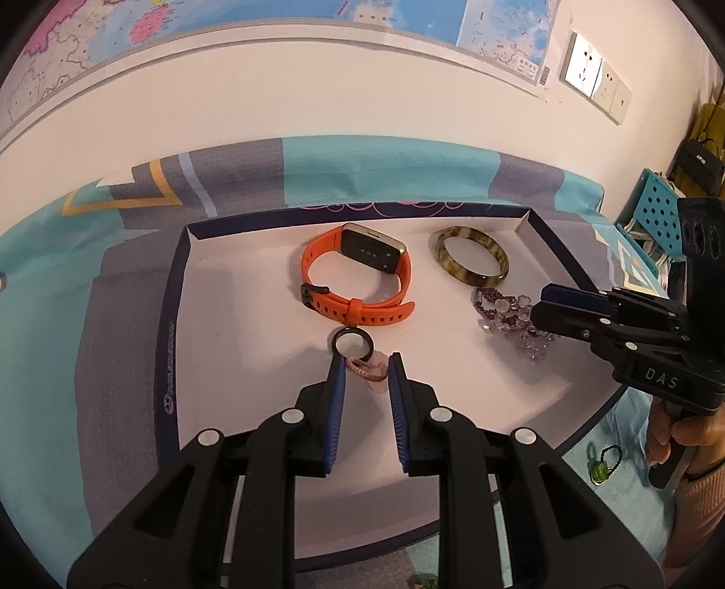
**How far is pixel (557, 138) from where the picture was taken? Give it in inches. Reply in plain English.**
About 12 inches from the camera.

**Is there an orange smartwatch in view?**
Yes.

**Point to the shallow white tray.**
(218, 317)

